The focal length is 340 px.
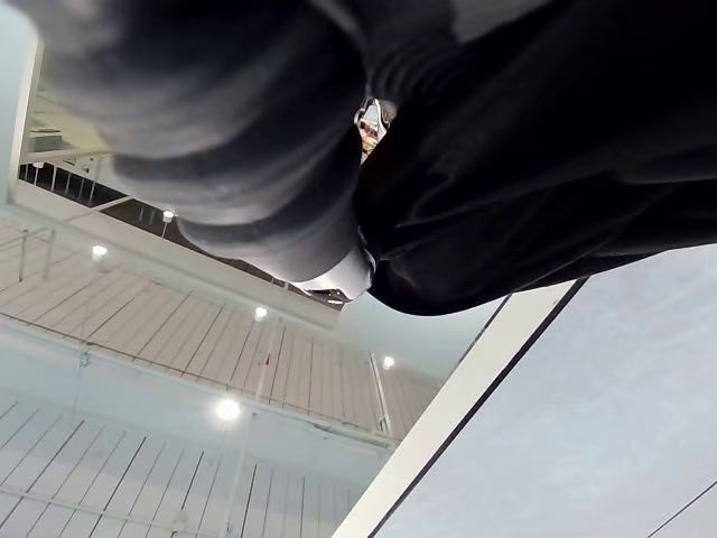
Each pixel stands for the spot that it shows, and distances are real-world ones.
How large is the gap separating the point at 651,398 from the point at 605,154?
612 millimetres

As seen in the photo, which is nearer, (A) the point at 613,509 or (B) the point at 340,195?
(B) the point at 340,195

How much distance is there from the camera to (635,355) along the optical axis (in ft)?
1.49

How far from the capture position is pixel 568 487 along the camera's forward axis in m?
0.59

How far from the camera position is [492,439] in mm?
517

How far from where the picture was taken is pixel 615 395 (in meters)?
0.49

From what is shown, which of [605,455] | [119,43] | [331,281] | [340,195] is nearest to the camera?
[119,43]

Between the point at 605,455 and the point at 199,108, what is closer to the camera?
the point at 199,108

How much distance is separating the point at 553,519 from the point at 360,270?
2.646ft

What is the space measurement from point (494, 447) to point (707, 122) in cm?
56.5

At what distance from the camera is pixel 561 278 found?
0.12m

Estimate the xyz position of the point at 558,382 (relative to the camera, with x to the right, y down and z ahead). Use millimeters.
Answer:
(287, 137, 467)

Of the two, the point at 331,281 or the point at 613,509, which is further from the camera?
the point at 613,509

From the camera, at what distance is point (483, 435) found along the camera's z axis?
511 mm

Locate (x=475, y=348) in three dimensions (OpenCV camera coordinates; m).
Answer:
(0.176, 0.091, 0.472)

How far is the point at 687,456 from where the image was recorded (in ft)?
1.91

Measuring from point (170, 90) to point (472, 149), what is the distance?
59 mm

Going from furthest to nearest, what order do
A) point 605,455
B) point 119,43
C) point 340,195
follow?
point 605,455
point 340,195
point 119,43

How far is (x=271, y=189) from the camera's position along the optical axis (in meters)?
0.05

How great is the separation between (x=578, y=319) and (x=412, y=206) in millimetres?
425

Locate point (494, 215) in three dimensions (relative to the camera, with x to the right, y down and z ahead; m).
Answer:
(0.039, -0.018, 0.091)

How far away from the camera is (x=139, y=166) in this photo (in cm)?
4.7
